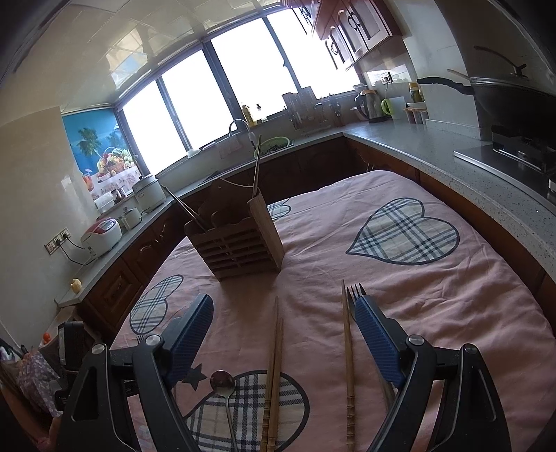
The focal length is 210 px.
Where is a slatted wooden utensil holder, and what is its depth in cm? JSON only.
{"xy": [244, 243], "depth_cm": 34.1}
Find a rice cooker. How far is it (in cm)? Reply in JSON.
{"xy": [149, 195], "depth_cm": 148.8}
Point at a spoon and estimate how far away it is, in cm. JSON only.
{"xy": [222, 383], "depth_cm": 19.4}
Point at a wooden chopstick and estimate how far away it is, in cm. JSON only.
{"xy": [350, 401], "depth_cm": 14.6}
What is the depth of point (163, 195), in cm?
161.6
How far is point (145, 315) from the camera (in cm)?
38.1
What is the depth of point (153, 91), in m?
1.57
